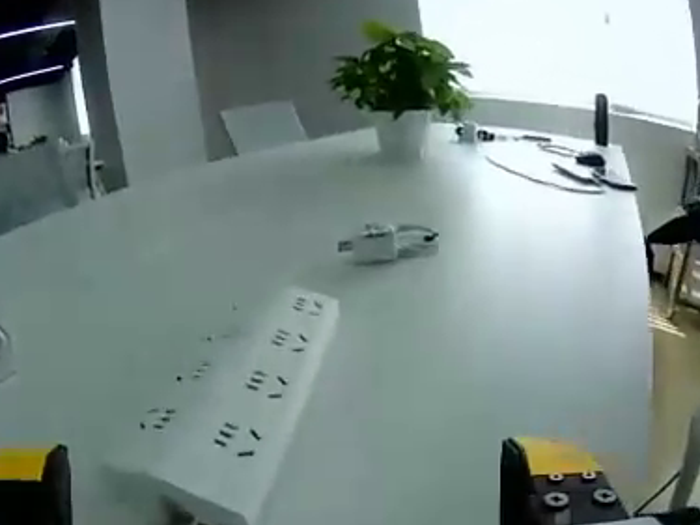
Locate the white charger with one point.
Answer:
(376, 241)

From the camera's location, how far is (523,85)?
2.010 metres

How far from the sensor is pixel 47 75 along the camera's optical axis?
3.681 meters

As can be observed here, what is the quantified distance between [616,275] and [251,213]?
21.68 inches

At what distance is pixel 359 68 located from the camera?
93.4 cm

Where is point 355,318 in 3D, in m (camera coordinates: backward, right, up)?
(-0.341, 0.005, -0.048)

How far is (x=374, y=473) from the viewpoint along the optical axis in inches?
7.69

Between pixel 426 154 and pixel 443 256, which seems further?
pixel 426 154

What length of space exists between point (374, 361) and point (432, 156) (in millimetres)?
856

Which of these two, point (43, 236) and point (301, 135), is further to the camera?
point (301, 135)

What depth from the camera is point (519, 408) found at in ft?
0.758

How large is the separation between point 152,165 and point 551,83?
2.696 meters

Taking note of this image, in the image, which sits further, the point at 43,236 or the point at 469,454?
the point at 43,236

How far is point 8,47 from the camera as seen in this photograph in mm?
3054

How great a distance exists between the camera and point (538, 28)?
180.2 centimetres

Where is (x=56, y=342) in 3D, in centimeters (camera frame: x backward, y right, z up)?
(-30.4, -28.5, -8.1)

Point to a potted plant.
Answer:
[402,85]

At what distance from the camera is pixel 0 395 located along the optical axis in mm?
226

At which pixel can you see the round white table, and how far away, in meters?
(447, 393), 0.251 meters

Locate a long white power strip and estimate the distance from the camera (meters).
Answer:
(232, 406), 0.207 meters

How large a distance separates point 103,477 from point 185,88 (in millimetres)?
2968
